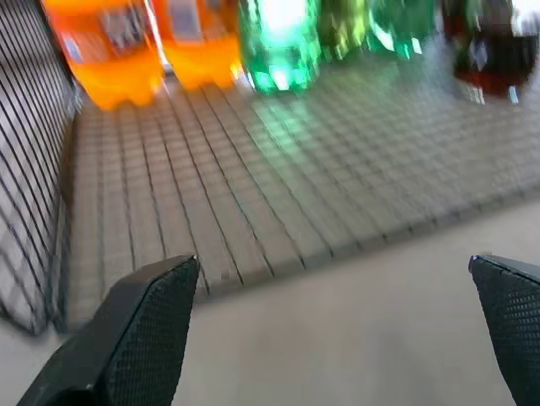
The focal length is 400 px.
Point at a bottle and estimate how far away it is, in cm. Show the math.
Pixel: (277, 30)
Edges: (240, 46), (319, 46)
Apparent size = 319 - 240 = 79 px
Physical size ≈ 5.9 cm
Distance from the camera = focal length · physical size / apparent size = 400 · 5.9 / 79 = 29.9 cm
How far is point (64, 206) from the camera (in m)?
0.202
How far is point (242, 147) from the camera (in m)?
0.246
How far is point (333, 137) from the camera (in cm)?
25.1
